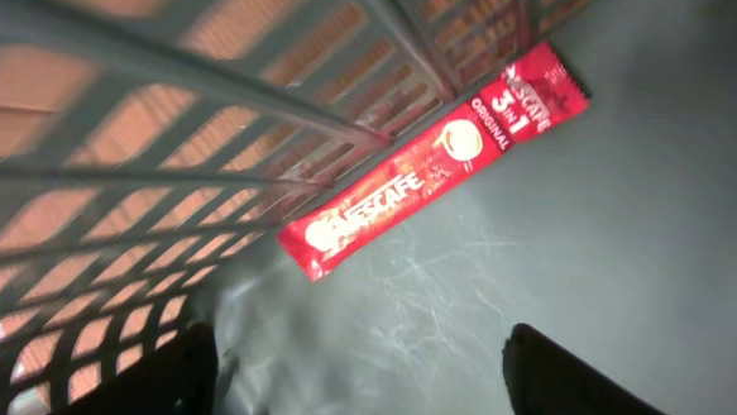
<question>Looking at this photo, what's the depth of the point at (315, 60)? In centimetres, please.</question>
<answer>Approx. 9.7 cm.</answer>
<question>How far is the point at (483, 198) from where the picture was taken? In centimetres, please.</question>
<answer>Approx. 19.4 cm.</answer>
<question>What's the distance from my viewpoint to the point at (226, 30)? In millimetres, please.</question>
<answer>Approx. 73 mm.</answer>
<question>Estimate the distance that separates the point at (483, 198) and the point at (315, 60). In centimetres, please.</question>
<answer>Approx. 12.2 cm.</answer>
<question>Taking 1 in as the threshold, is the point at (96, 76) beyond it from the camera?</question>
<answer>Yes.</answer>
